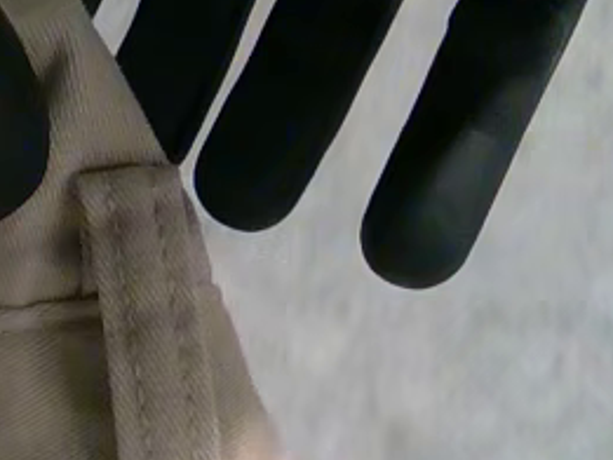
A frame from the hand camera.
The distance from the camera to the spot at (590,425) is 0.611 m.
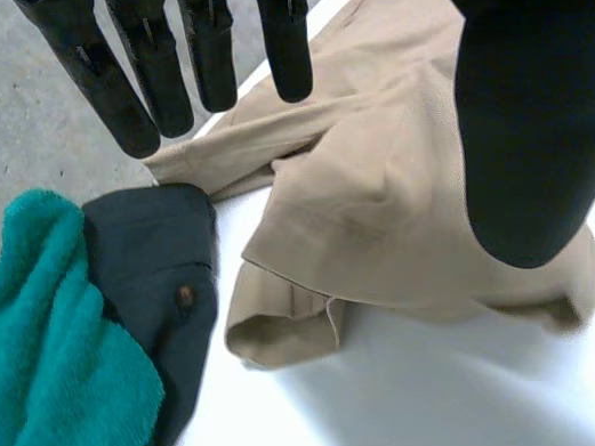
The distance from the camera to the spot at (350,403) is 0.217 m.
